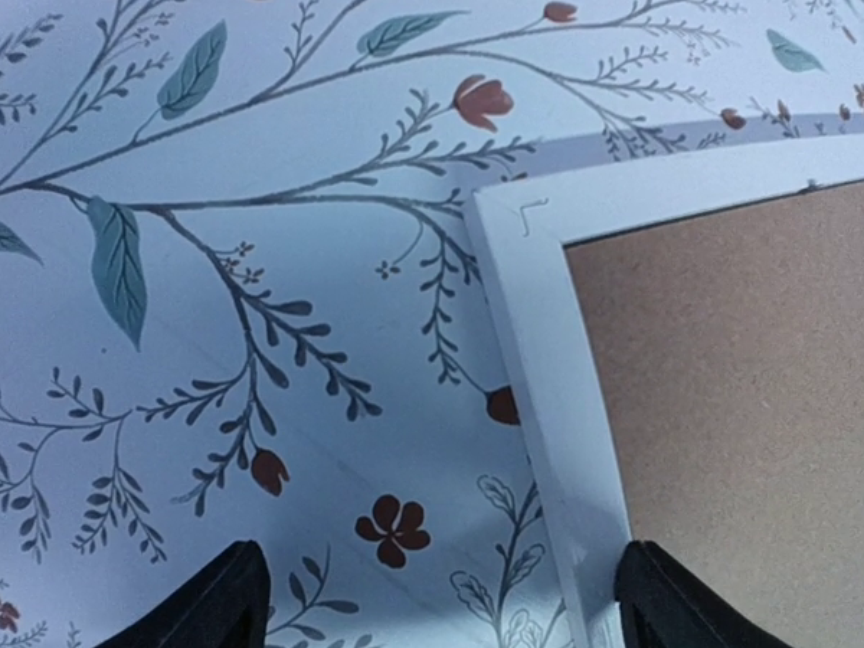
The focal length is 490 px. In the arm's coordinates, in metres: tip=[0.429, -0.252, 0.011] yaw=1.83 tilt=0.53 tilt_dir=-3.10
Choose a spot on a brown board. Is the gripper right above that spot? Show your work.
Brown board: at (749, 324)
Going straight down, the gripper lands at: (437, 552)
Offset right in the image ≈ 0.077 m
Offset up in the image ≈ 0.053 m
Image right, in the arm's axes = (cos(yaw), sin(yaw)) = (cos(1.83), sin(1.83)) = (-0.256, 0.967)
Image up, in the arm's axes = (-sin(yaw), cos(yaw)) = (-0.967, -0.256)
Move = offset right · image right + offset up · image up = 0.077 · (-0.256, 0.967) + 0.053 · (-0.967, -0.256) = (-0.071, 0.061) m
New position = tip + move = (0.429, -0.252) + (-0.071, 0.061) = (0.358, -0.191) m
Distance to move = √((-0.071)² + 0.061²) = 0.094 m
Lined up (within 0.02 m)? 0.094 ≥ 0.02, so no
